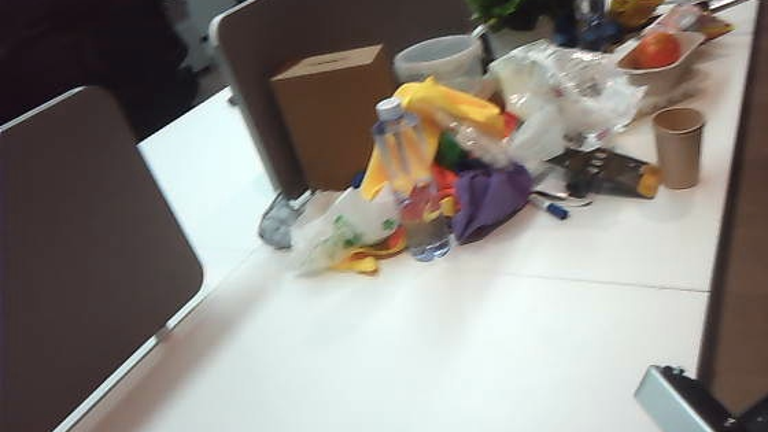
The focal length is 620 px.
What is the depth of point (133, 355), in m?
0.875
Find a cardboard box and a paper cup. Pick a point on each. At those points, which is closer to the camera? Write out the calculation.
Cardboard box: pixel (331, 113), depth ≈ 99.4 cm
Paper cup: pixel (679, 144), depth ≈ 87.6 cm
Comparison: 87.6 < 99.4
Closer to the camera: paper cup
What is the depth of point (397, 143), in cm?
80.9
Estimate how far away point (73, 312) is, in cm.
75.2
